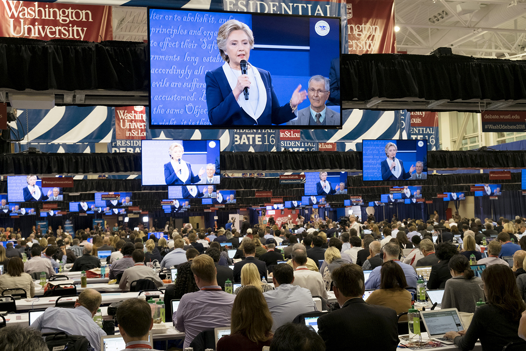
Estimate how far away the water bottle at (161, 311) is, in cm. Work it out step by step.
Opposite edges: (161, 300), (162, 321)
Physical size ≈ 22.7 cm
Size in the image = √((162 - 161)² + (321 - 300)²) = 21 px
Focal length ≈ 510 px
Depth = focal length · physical size / size in the image = 510 · 22.7 / 21 = 551.3 cm
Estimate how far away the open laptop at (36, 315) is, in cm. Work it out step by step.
Opposite edges: (29, 324), (44, 309)
Physical size ≈ 23.2 cm
Size in the image = √((44 - 29)² + (324 - 309)²) = 21 px
Depth = focal length · physical size / size in the image = 510 · 23.2 / 21 = 563.4 cm
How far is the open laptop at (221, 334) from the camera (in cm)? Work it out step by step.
Opposite edges: (216, 327), (216, 347)
Physical size ≈ 16.4 cm
Size in the image = 347 - 327 = 20 px
Depth = focal length · physical size / size in the image = 510 · 16.4 / 20 = 418.2 cm
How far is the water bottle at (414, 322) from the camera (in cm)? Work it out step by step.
Opposite edges: (413, 307), (414, 340)
Physical size ≈ 29.9 cm
Size in the image = √((414 - 413)² + (340 - 307)²) = 33 px
Depth = focal length · physical size / size in the image = 510 · 29.9 / 33 = 462.1 cm
